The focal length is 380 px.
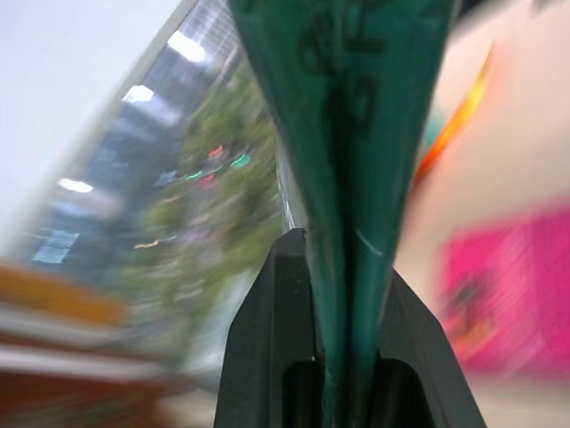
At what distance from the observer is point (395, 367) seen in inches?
2.41

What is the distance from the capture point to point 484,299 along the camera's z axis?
1.201 ft

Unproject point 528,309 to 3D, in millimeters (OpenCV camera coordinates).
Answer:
(211, 83, 326)

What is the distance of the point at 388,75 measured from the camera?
6.1 cm

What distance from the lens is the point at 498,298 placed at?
35.4 centimetres

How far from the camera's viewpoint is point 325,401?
67mm

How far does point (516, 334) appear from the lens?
326 millimetres

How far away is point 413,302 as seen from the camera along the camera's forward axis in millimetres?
72

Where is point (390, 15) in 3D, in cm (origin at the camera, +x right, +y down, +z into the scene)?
(1.6, -3.0, 5.7)

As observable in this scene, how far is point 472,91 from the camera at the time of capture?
54.4cm

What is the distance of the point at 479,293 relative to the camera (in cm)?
37.2

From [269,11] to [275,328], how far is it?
53 millimetres

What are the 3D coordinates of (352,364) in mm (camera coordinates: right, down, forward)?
(12, 26, 66)

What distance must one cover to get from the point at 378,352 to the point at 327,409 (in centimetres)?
1.5

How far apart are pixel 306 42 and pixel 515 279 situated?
0.366 metres

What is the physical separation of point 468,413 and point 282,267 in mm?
38

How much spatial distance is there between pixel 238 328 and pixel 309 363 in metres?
0.014
